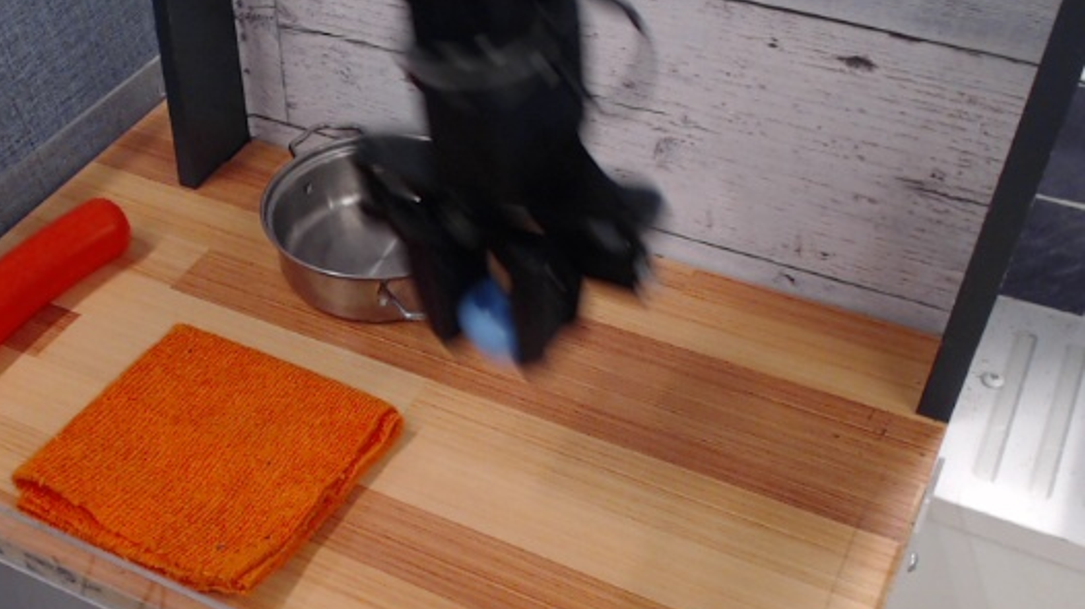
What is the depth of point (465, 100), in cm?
33.1
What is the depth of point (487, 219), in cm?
36.8
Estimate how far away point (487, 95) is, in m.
0.33
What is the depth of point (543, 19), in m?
0.32
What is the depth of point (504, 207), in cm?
37.1
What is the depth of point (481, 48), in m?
0.31
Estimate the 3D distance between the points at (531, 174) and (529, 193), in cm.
0.9
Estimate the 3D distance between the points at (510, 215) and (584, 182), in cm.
3.1
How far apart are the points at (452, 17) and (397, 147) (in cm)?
5.9
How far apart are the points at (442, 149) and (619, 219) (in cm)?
5.4
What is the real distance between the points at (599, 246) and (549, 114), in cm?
3.9
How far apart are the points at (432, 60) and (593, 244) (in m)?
0.07
